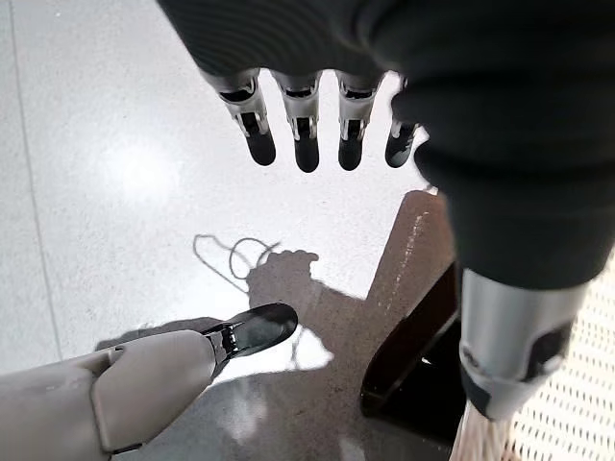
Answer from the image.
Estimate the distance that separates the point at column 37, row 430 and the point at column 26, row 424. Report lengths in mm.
Approx. 6 millimetres
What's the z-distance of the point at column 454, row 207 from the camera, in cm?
Approx. 6.4 centimetres
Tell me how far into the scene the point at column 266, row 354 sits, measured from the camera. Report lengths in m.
Approx. 0.506 metres
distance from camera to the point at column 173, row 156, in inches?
Approx. 21.4 inches
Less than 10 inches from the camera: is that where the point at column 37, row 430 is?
Yes
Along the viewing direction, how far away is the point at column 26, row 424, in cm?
Approx. 14.5 centimetres
